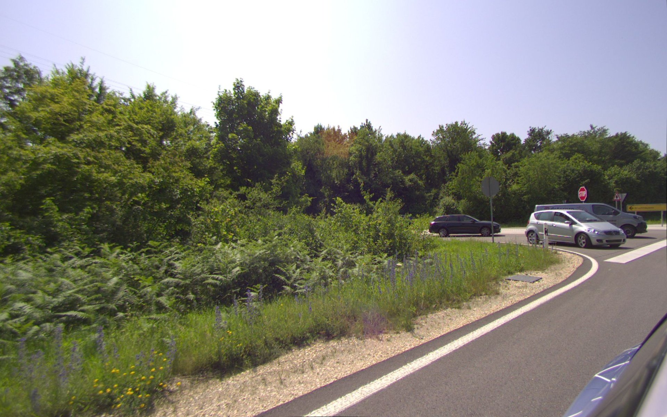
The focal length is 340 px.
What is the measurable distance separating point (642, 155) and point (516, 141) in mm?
17847

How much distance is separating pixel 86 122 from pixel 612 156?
66936 millimetres

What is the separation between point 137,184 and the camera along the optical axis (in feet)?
24.8

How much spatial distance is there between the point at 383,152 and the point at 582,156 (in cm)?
3029

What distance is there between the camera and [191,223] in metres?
10.2

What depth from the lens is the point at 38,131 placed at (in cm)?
1016

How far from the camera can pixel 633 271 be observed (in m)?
8.24

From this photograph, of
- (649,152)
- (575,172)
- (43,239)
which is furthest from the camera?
(649,152)

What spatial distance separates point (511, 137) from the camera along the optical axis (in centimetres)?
6343

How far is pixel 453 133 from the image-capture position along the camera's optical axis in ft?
173

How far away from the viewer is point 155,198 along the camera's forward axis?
25.6 ft

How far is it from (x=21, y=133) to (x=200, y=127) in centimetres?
810

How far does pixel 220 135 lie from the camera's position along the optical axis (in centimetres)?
1572

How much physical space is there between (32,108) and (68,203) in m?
5.67

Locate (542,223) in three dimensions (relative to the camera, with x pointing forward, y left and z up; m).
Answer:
(16.02, -9.92, -0.84)

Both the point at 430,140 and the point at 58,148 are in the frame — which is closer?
the point at 58,148

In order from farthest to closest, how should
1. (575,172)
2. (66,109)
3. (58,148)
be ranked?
(575,172) → (66,109) → (58,148)

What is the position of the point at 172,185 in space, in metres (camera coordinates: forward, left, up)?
(8.12, 3.69, 0.43)

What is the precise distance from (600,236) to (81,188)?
17.5 m

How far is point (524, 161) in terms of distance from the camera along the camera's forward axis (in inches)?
1892

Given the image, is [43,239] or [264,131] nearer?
[43,239]

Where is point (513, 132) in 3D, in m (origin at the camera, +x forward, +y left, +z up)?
(64.23, -34.36, 12.95)

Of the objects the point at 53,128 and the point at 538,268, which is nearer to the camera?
the point at 538,268
